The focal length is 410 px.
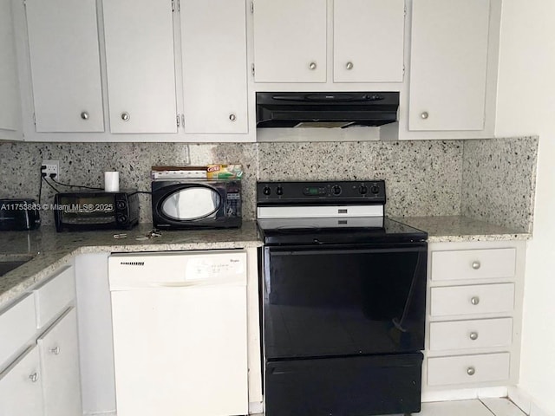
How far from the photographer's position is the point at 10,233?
2.15 m

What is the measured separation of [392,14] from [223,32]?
0.87 m

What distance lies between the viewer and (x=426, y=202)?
257cm

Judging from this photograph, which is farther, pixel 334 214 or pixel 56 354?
pixel 334 214

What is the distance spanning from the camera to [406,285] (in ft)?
6.39

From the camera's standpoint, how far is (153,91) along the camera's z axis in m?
2.06

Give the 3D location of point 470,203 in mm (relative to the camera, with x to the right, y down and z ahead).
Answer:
(1176, -29, 2520)

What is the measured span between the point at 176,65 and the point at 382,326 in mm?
1626

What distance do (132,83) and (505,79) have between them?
1.92m

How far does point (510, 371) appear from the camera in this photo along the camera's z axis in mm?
2123

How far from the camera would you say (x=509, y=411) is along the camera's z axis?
2082mm

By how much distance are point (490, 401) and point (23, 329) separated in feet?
7.20

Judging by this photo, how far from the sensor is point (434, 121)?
222 centimetres

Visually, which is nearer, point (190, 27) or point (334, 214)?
point (190, 27)

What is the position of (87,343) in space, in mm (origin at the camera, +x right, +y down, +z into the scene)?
(-869, 620, 1887)

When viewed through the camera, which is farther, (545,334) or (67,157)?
(67,157)

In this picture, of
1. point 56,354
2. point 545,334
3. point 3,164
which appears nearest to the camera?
point 56,354

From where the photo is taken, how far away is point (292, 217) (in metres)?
2.39

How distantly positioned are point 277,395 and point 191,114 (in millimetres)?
1427

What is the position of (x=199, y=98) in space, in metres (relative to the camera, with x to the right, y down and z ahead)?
(-0.39, -0.55, 2.09)

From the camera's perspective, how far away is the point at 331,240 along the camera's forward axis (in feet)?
6.22

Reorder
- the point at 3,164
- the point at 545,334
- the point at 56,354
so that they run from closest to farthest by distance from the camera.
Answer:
the point at 56,354 < the point at 545,334 < the point at 3,164

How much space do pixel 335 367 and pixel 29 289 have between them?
1.32m
